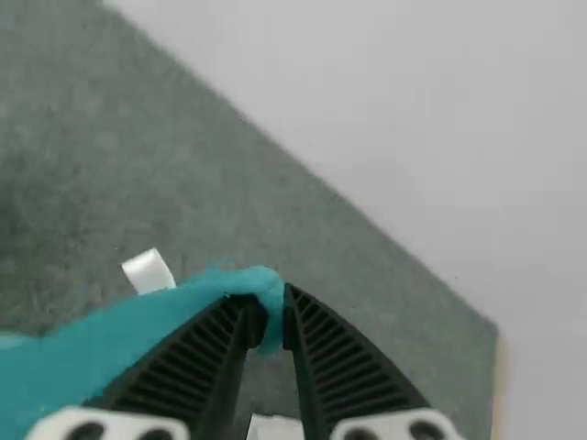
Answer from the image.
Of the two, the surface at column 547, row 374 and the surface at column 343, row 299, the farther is the surface at column 547, row 374.
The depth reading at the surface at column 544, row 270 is fifty-seven centimetres.
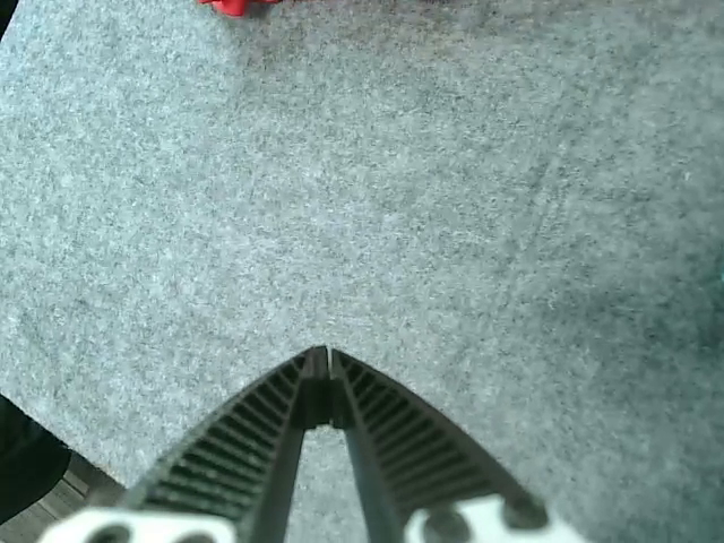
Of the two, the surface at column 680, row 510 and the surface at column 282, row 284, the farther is the surface at column 282, row 284.
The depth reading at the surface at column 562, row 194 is twenty-three centimetres.
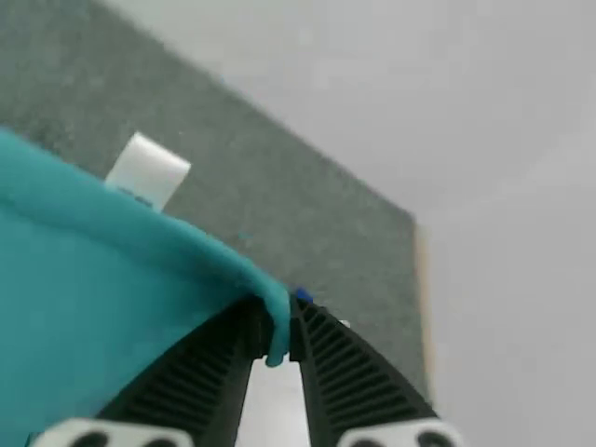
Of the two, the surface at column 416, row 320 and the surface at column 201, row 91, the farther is the surface at column 416, row 320.
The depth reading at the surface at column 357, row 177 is sixty-three centimetres.
